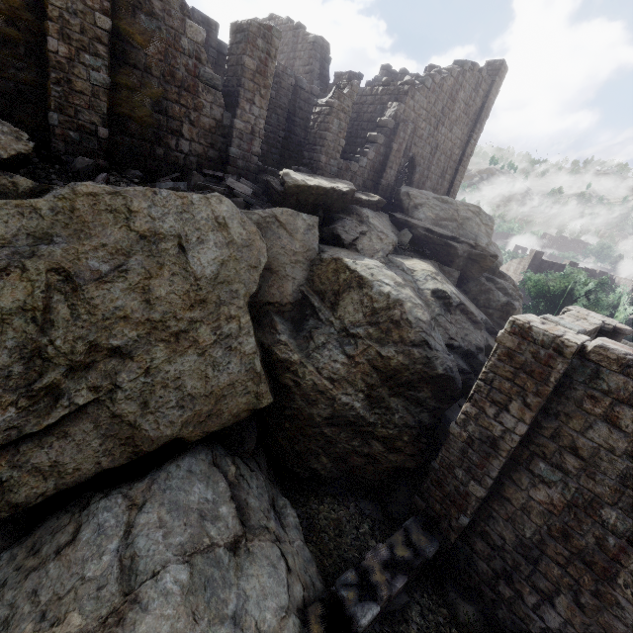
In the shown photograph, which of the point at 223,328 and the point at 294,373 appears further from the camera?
the point at 294,373

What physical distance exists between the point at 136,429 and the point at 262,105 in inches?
473

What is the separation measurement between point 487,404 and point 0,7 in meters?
14.7

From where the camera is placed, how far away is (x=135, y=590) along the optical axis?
16.9 feet

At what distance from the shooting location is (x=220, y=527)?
655 centimetres

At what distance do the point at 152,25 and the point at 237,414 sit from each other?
454 inches

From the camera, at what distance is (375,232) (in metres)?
12.7

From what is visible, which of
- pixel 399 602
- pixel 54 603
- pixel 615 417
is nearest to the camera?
pixel 54 603

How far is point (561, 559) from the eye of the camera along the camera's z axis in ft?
22.0

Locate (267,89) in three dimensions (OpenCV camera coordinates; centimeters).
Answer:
(-187, -867, 1209)

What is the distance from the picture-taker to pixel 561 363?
629 cm

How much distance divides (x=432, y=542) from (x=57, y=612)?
306 inches

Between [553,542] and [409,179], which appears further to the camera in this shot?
[409,179]

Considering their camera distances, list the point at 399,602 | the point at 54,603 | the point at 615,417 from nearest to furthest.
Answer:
the point at 54,603 < the point at 615,417 < the point at 399,602

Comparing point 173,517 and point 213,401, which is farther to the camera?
point 213,401

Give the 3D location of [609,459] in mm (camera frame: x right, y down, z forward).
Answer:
(5614, 2736, 6059)

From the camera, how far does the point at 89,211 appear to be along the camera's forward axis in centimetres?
680

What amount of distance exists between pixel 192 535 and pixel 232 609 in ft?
4.80

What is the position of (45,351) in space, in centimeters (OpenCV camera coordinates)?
(-530, 69, 620)

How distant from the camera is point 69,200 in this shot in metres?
6.61

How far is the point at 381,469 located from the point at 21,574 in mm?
8359

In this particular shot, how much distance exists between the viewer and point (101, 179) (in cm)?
861

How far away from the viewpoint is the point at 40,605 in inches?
196
